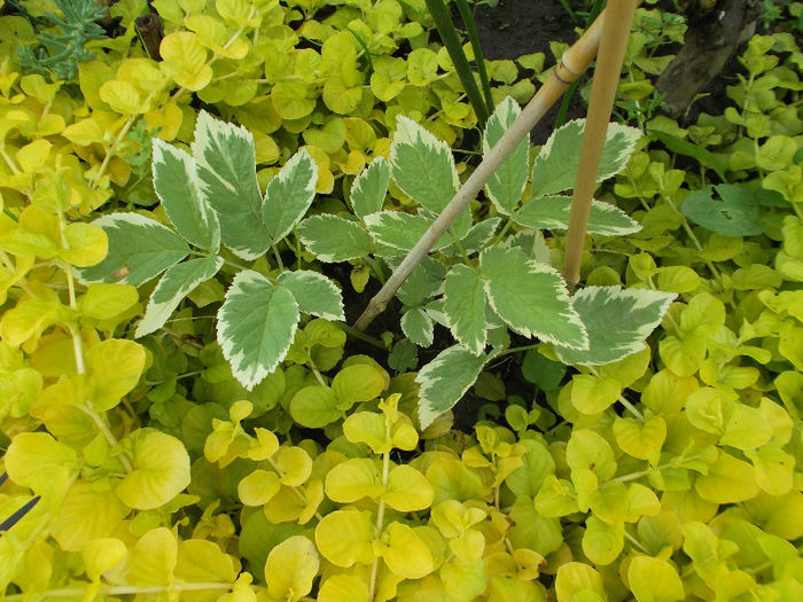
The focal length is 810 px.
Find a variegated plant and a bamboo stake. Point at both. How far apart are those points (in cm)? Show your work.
Variegated plant: pixel (488, 257), depth: about 26.9 cm
Bamboo stake: pixel (492, 163), depth: about 24.9 cm
Offset across the image: about 2.8 cm
Depth offset = 26.9 - 24.9 = 2.0 cm
Distance = sqrt(offset across the image^2 + depth offset^2) = sqrt(2.8^2 + 2.0^2) = 3.4 cm
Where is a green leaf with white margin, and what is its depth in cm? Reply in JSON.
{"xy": [231, 184], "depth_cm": 28.8}
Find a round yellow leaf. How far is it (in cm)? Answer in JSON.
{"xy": [154, 470], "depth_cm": 24.8}
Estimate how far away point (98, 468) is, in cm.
25.0
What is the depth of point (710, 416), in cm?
25.9
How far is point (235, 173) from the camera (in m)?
0.288
